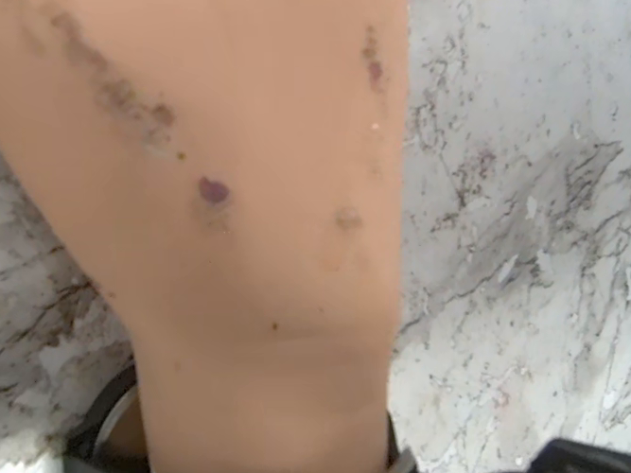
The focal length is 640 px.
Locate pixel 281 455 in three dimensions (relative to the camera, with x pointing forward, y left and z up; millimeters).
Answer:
(114, 7, -35)

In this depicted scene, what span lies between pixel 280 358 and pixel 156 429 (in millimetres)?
27

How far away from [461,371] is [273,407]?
0.116 metres

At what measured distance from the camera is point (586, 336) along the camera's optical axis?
0.875ft

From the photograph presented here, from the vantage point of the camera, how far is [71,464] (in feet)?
0.404

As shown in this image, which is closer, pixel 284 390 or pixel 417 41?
pixel 284 390

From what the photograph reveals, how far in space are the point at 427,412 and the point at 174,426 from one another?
0.111m

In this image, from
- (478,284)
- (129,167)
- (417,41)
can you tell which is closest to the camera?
(129,167)

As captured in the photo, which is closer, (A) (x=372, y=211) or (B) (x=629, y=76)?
(A) (x=372, y=211)

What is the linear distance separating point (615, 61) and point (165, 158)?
0.223 meters

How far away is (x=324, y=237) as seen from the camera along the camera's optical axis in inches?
4.28

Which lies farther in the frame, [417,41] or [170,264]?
[417,41]

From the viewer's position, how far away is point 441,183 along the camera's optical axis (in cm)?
20.1

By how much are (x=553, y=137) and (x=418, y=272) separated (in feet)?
0.261

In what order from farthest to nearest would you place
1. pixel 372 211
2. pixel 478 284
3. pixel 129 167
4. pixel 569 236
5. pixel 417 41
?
pixel 569 236 → pixel 478 284 → pixel 417 41 → pixel 372 211 → pixel 129 167

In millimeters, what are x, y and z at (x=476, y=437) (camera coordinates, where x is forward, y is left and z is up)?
(225, -50, -61)

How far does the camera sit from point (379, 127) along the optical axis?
117 millimetres

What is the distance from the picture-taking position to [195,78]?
9.5 centimetres

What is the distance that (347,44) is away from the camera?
0.371 feet

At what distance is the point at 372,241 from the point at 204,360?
0.035 meters

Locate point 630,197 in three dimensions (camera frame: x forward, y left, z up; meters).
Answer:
(0.280, -0.123, 0.016)

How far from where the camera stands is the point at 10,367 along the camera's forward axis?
0.120m

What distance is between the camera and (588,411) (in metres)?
0.273
